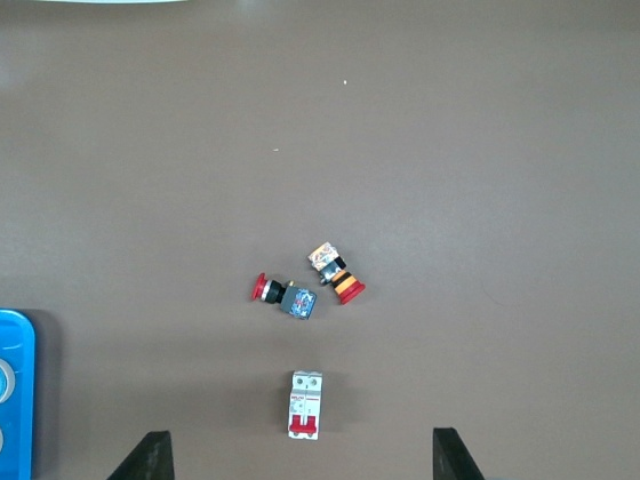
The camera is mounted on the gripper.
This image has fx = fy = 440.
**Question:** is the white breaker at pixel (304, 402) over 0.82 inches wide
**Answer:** Yes.

